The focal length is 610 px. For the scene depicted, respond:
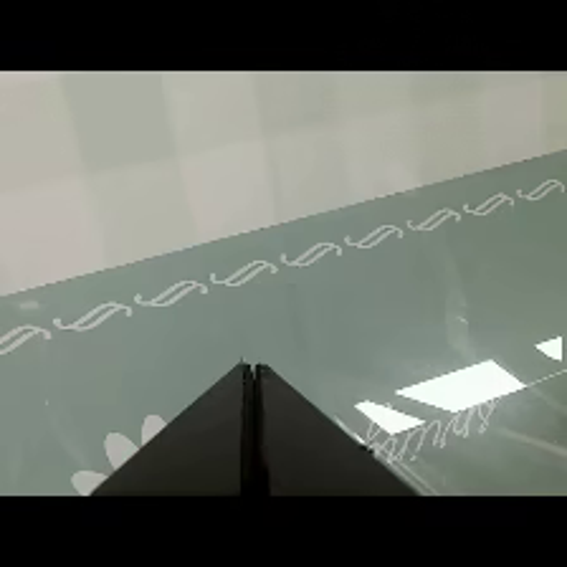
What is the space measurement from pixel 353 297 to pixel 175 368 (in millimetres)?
97

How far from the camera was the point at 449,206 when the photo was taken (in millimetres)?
320

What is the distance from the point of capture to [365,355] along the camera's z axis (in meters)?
0.322

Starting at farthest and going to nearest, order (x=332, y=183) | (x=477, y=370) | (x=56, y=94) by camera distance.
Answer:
(x=477, y=370), (x=332, y=183), (x=56, y=94)

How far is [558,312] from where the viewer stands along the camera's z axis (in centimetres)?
36.7

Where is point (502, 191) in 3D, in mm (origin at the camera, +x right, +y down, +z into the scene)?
(130, -56, 331)

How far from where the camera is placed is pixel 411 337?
33.1 cm

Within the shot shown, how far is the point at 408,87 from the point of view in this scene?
0.295 m

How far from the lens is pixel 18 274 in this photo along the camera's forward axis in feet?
0.819

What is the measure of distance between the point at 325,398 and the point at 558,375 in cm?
16.3

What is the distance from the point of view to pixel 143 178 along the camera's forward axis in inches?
10.20

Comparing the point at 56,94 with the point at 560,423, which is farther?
the point at 560,423

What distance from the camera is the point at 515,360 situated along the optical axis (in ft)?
1.190

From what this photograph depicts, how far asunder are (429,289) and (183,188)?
145 mm

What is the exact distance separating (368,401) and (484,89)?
0.569 feet

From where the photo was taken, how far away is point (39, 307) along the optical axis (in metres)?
0.255

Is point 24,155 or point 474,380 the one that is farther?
point 474,380

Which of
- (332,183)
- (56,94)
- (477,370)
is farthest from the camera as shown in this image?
(477,370)

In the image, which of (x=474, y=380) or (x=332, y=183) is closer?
(x=332, y=183)

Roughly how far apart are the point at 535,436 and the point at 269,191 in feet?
0.791

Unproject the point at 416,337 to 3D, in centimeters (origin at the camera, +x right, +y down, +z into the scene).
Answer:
(8.3, 2.4, 33.2)

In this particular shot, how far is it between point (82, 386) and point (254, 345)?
0.082 metres

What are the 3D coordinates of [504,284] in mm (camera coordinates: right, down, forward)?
(138, -5, 347)
